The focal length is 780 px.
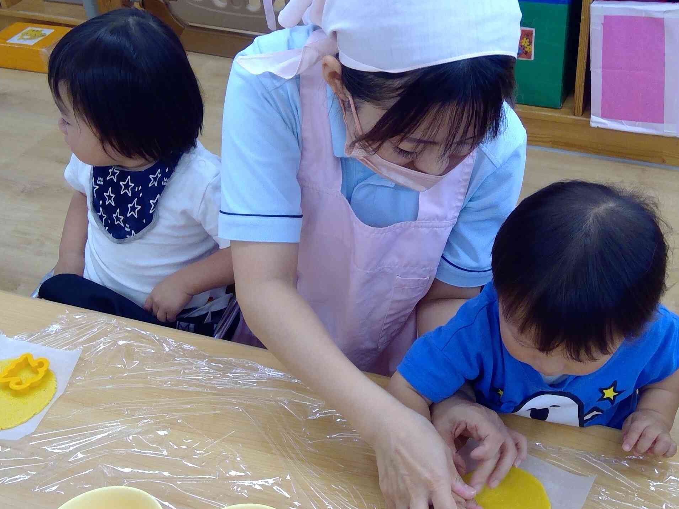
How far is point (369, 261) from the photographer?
92 cm

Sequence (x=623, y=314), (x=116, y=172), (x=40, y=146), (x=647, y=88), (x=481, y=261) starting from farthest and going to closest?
(x=40, y=146) > (x=647, y=88) > (x=116, y=172) > (x=481, y=261) > (x=623, y=314)

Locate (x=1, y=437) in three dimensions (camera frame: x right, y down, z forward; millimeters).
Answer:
(-337, 183, 777)

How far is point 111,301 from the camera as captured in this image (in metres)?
1.07

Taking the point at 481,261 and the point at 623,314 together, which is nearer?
the point at 623,314

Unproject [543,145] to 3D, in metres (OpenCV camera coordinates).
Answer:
(0.60, -0.32, 2.28)

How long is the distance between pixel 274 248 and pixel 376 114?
21 centimetres

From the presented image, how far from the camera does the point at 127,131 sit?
42.2 inches

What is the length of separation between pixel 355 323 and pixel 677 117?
1.37m

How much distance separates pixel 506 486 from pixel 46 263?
157cm

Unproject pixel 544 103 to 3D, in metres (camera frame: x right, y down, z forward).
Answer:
(0.59, -0.43, 2.22)

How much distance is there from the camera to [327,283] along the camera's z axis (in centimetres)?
102

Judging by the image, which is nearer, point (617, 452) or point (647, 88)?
point (617, 452)

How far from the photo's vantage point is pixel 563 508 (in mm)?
679

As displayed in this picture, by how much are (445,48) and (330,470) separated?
0.39 m

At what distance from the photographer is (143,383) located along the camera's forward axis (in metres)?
0.82

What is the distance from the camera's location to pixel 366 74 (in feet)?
2.26

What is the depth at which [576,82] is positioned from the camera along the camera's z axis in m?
2.14

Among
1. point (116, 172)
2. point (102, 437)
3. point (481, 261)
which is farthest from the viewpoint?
point (116, 172)

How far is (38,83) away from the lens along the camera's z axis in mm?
2791

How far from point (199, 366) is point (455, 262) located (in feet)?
1.07

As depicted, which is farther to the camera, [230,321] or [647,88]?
[647,88]

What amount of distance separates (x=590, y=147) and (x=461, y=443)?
5.40 ft
